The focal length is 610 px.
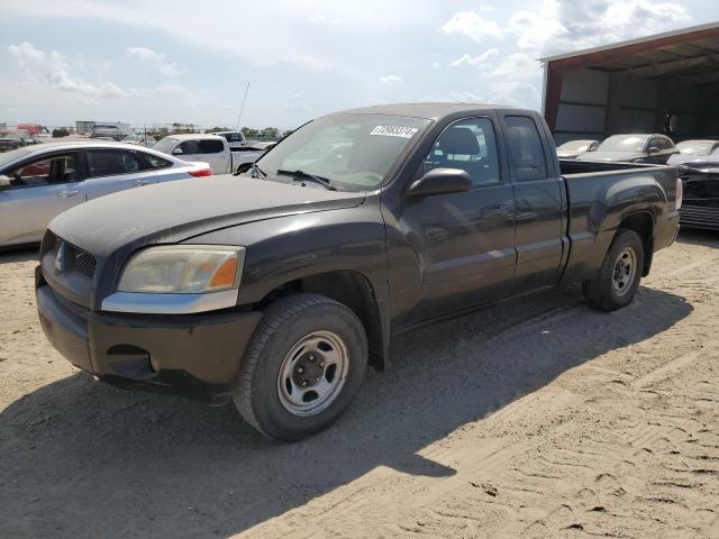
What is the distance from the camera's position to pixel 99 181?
26.5 ft

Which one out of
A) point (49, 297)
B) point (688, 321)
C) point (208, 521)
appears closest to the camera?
point (208, 521)

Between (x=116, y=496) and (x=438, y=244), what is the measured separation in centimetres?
228

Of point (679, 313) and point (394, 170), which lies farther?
point (679, 313)

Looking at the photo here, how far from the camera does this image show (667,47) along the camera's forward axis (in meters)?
23.8

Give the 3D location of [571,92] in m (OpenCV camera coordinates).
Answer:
(9.49, -7.93, 27.23)

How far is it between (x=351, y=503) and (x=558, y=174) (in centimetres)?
310

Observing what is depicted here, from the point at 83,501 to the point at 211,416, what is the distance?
92 centimetres

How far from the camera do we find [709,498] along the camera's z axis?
2861 mm

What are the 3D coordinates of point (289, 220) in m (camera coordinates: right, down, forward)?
(-0.37, -0.26, 3.20)

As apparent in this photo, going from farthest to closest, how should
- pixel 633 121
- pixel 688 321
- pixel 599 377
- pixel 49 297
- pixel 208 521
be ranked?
pixel 633 121 → pixel 688 321 → pixel 599 377 → pixel 49 297 → pixel 208 521

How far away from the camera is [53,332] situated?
10.5 feet

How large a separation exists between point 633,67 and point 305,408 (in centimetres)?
3067

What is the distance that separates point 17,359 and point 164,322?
2214mm

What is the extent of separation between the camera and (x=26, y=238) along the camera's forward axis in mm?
7703

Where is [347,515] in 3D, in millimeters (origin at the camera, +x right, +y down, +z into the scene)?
(-53, 1112, 2742)

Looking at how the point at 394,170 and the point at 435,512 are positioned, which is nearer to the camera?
the point at 435,512

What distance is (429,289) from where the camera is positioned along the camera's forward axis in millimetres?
3855

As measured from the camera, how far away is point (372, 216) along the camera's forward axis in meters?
3.50

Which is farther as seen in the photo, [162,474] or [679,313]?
[679,313]

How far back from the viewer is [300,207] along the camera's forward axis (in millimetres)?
3340

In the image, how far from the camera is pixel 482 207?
4.11 meters

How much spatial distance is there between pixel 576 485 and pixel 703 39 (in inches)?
971
